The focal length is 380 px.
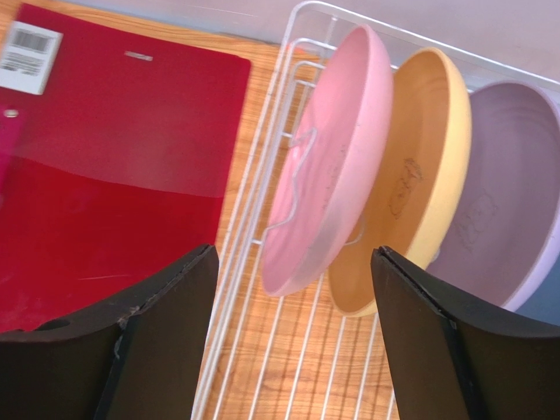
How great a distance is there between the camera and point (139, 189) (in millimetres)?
369

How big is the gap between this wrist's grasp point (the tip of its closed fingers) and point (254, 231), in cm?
22.7

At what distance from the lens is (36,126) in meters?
0.37

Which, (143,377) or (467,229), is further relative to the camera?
(467,229)

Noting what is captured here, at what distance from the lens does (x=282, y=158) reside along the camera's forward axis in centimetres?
39.2

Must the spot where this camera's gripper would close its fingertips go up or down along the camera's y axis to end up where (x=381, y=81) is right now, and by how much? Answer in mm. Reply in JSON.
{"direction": "up", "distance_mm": 85}

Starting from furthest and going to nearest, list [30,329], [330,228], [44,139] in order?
[44,139]
[30,329]
[330,228]

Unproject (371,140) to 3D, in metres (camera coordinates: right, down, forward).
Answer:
(0.046, -0.035, 0.187)

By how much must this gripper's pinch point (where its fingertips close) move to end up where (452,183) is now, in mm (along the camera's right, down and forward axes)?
(82, -30, 35)

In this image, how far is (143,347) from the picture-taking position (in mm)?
81

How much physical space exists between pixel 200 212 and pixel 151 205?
0.154 feet

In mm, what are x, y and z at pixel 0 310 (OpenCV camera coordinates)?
(-245, 88, 336)

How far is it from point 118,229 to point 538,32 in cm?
44.8

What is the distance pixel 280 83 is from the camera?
1.300 ft

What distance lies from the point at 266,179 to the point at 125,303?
304 mm

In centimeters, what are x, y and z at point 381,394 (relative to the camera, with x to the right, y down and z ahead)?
(9.8, 17.6, 35.6)

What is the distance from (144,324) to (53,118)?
364 mm

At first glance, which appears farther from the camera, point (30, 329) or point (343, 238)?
point (30, 329)

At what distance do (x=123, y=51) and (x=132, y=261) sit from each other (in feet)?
0.71

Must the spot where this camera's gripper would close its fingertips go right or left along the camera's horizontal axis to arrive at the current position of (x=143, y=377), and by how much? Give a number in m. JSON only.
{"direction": "left", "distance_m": 0.034}

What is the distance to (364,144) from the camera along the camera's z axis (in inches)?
7.30

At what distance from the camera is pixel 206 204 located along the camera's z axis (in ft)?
1.23

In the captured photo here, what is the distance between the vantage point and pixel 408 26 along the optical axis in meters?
0.37

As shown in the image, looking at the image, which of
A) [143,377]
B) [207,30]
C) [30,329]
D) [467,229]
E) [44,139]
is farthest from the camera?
[207,30]

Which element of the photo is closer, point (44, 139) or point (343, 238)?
point (343, 238)

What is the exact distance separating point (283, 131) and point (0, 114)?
0.27 meters

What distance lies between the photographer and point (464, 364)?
0.214ft
